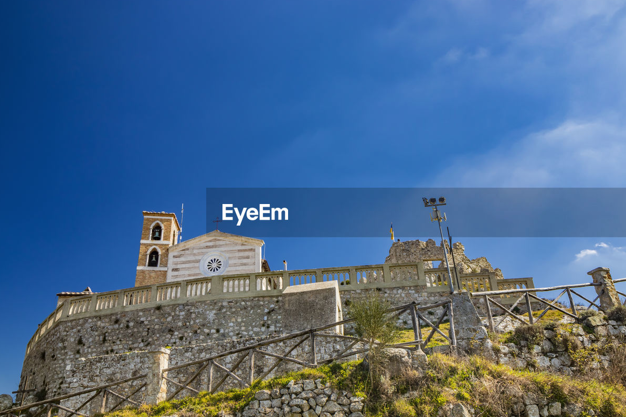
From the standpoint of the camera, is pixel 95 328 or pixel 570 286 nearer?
pixel 570 286

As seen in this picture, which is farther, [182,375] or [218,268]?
[218,268]

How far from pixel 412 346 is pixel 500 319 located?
17.5 ft

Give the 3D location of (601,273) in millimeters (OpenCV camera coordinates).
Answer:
(8800, 2001, 14179)

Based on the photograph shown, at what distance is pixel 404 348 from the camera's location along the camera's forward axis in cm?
1032

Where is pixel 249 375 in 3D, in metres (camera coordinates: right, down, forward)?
(-1.61, 4.23, 11.61)

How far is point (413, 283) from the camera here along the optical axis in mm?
18325

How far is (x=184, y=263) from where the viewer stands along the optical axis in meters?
28.1

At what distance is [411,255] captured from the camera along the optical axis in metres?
29.7

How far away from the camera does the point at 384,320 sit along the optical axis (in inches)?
409

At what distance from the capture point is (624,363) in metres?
11.1

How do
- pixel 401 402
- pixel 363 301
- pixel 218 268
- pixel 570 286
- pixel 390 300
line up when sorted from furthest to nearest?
1. pixel 218 268
2. pixel 390 300
3. pixel 570 286
4. pixel 363 301
5. pixel 401 402

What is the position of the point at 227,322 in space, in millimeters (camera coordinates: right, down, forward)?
(-3268, 4383, 17514)

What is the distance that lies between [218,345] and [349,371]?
6.43 metres

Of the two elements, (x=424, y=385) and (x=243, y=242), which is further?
(x=243, y=242)

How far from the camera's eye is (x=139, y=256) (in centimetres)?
3340

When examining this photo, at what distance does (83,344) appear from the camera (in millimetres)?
18378

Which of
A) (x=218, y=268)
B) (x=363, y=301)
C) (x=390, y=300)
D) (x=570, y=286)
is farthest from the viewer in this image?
(x=218, y=268)

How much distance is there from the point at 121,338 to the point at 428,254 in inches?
747

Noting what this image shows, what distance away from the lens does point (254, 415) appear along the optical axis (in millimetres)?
10015

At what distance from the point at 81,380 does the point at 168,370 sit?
5.92 m

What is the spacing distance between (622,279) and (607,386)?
18.3 ft

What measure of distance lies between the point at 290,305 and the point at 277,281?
422 cm
